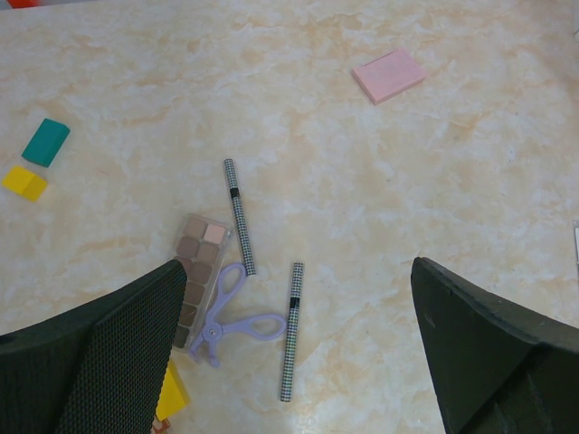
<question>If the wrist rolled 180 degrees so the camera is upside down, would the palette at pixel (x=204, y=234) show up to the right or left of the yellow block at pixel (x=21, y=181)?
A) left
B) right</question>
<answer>A</answer>
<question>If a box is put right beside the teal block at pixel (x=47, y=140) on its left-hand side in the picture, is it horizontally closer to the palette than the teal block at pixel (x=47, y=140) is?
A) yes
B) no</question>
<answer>B</answer>
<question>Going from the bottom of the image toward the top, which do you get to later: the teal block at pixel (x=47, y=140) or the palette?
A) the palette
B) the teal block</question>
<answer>B</answer>
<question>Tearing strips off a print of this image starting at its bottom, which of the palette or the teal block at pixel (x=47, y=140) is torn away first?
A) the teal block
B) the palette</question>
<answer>B</answer>
